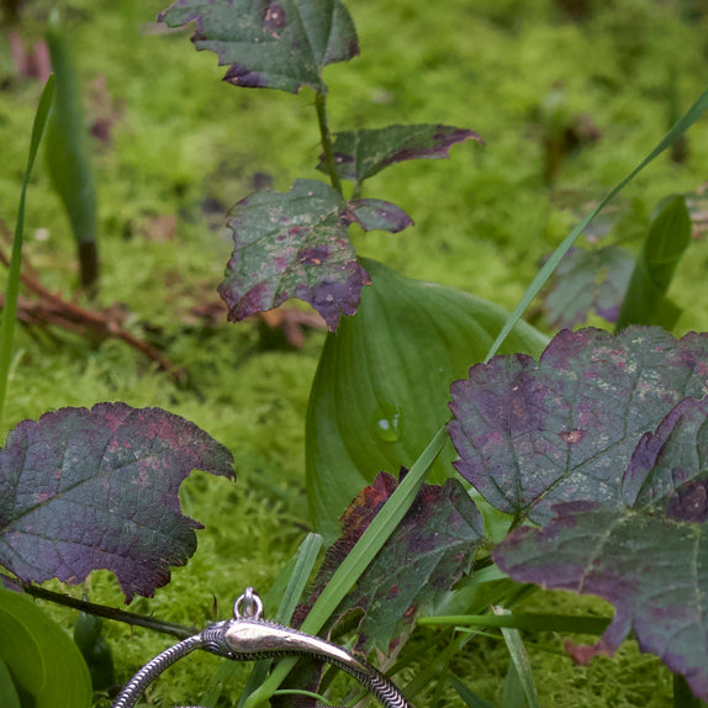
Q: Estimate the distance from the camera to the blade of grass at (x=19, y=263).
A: 260 mm
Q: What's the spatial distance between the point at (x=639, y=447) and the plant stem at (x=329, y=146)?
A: 81 mm
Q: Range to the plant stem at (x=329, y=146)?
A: 266 mm
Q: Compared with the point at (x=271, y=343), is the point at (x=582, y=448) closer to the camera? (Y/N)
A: Y
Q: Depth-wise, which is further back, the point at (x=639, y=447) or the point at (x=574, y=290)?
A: the point at (x=574, y=290)
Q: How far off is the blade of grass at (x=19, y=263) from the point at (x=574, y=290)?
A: 112 mm
